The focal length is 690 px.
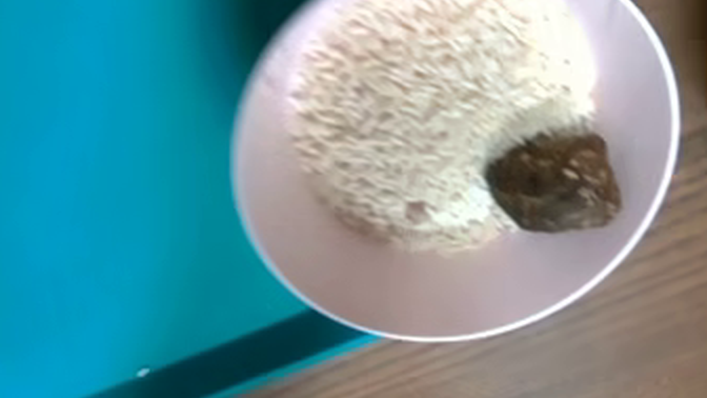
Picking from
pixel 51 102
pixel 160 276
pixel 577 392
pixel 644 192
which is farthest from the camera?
pixel 577 392

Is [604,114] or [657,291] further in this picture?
[657,291]

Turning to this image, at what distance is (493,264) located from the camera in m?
0.226

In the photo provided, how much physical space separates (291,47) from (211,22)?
3.8cm

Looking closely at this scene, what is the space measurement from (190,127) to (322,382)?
12.7 cm

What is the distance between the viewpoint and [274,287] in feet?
0.864

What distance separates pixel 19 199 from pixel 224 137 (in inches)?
2.90

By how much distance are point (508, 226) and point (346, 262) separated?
0.183 feet

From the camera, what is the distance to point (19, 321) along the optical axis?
10.50 inches

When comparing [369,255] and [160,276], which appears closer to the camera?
[369,255]

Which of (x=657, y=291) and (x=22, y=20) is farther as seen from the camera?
(x=657, y=291)

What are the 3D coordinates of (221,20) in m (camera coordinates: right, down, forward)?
(-0.039, -0.054, 0.210)

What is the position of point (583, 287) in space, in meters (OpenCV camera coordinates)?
(0.072, 0.028, 0.208)

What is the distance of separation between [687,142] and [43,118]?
0.219m

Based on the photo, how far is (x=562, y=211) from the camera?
207mm

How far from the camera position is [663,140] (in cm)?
18.6

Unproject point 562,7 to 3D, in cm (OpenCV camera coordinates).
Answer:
(5.7, -5.2, 18.4)

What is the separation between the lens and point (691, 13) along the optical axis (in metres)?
0.213

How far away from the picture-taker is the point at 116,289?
26.1 centimetres

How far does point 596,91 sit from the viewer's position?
0.200 m

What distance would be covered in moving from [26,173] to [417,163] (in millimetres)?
130

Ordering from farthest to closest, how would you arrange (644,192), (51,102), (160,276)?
(160,276)
(51,102)
(644,192)

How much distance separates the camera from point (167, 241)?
25.1cm
